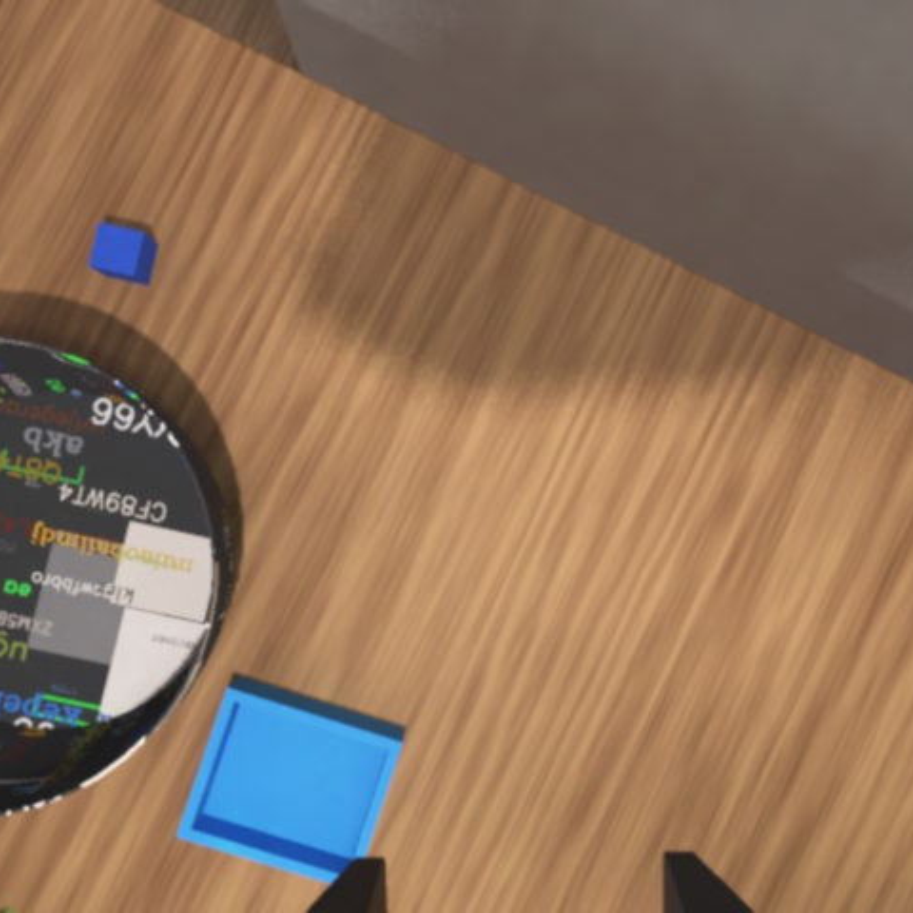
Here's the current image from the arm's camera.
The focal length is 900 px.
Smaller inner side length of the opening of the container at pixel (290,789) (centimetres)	6.5
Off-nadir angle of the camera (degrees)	2
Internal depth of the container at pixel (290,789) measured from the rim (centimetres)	2.2
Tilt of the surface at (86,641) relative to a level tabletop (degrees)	0
